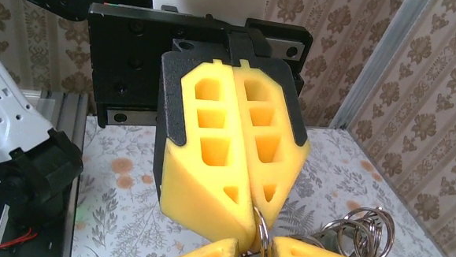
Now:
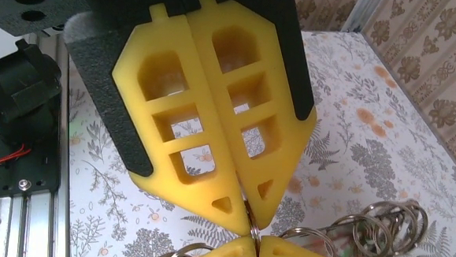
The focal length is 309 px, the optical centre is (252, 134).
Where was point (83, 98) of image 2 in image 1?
[92, 183]
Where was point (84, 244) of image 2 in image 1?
out of view
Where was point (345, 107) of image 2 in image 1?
[336, 199]
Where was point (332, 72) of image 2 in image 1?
[323, 165]
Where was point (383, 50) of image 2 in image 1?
[367, 146]
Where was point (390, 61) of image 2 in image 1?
[374, 156]
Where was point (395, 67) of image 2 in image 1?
[380, 161]
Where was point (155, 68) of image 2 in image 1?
moved
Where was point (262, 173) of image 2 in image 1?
moved
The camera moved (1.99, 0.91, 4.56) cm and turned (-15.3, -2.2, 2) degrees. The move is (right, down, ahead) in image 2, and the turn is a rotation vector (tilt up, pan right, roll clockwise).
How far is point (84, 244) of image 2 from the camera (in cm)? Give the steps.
Match in image 1: out of view, so can't triangulate
Estimated depth ≈ 37.2 cm
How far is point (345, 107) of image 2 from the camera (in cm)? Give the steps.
Match in image 1: (336, 199)
Lens distortion: small
Without the rotation = (336, 199) rotated by (15.3, 2.2, -2) degrees = (348, 113)
Disparity in y = 113 - 107 = 6 px, too small to triangulate
Estimated depth ≈ 64.7 cm
